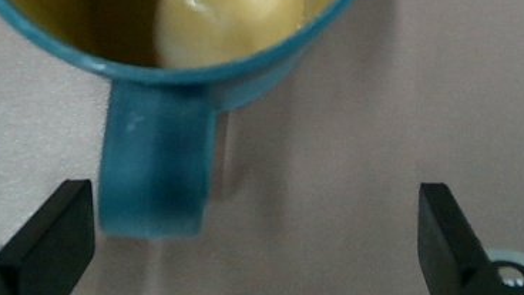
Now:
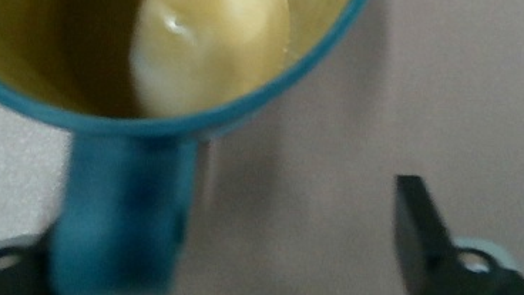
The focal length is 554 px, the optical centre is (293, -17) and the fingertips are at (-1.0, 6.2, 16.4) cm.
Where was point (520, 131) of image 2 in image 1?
out of view
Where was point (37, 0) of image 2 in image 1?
out of view
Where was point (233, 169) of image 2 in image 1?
[249, 147]
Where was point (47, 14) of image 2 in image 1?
out of view
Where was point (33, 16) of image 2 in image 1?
out of view
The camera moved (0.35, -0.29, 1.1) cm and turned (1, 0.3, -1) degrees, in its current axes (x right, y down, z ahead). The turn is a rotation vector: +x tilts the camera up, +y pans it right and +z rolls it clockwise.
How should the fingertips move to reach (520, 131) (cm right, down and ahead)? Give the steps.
Match in image 1: out of view, so can't triangulate
Depth ≈ 18.0 cm
Right of the camera = (x − centre x) × depth / focal length = (520 − 293) × 18.0 / 554 = 7.4 cm
Down from the camera = (y − centre y) × depth / focal length = (131 − (-17)) × 18.0 / 554 = 4.8 cm
From the fingertips = (right, down, depth) − fingertips = (7.4, 4.8, 18.0) − (-1.0, 6.2, 16.4) = (8.4, -1.4, 1.6) cm
Between the fingers? no
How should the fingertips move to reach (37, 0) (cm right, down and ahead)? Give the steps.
Match in image 1: out of view, so can't triangulate
Depth ≈ 14.7 cm
Right of the camera = (x − centre x) × depth / focal length = (37 − 293) × 14.7 / 554 = -6.8 cm
Down from the camera = (y − centre y) × depth / focal length = (0 − (-17)) × 14.7 / 554 = 0.5 cm
From the fingertips = (right, down, depth) − fingertips = (-6.8, 0.5, 14.7) − (-1.0, 6.2, 16.4) = (-5.8, -5.7, -1.7) cm
Between the fingers? no
